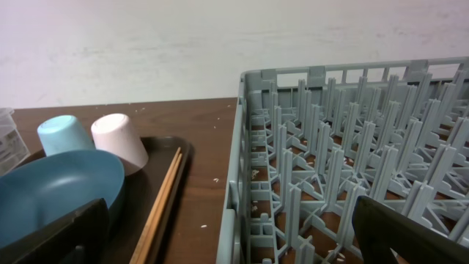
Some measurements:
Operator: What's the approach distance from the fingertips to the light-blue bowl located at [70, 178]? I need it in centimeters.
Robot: Around 22 cm
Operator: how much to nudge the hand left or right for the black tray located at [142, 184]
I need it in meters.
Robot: Left by 0.14 m
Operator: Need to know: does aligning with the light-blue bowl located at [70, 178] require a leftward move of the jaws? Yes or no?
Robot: Yes
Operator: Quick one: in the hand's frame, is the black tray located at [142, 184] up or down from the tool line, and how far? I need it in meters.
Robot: Down by 0.15 m
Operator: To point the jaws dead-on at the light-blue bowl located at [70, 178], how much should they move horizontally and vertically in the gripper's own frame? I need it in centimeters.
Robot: Left by 25 cm / down by 14 cm
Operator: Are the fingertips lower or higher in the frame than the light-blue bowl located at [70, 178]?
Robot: Lower
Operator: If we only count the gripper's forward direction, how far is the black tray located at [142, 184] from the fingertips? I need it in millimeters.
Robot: Around 219 mm
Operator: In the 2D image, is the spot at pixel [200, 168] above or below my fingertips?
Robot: Above
